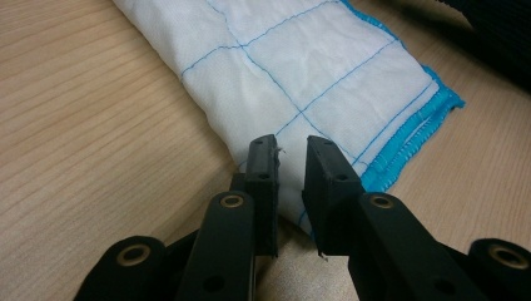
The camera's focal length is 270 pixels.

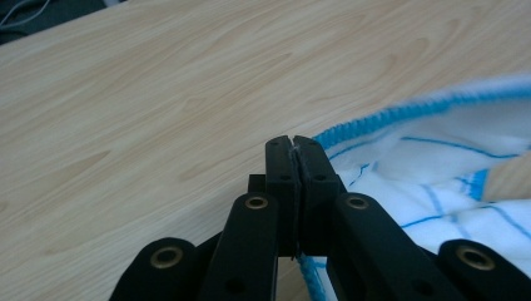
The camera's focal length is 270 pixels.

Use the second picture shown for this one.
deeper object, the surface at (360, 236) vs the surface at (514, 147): The surface at (514, 147).
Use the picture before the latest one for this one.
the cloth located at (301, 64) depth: 143 millimeters.
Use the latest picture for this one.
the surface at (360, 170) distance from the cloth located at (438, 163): 55 millimeters.
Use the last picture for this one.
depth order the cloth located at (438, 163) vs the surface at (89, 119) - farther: The surface at (89, 119).
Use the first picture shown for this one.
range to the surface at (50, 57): 121 millimeters.
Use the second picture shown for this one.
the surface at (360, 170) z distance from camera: 191 millimeters.
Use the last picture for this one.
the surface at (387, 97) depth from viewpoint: 223 millimeters.
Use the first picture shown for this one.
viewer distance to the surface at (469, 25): 217 millimeters.
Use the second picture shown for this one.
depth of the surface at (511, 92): 218 millimeters.
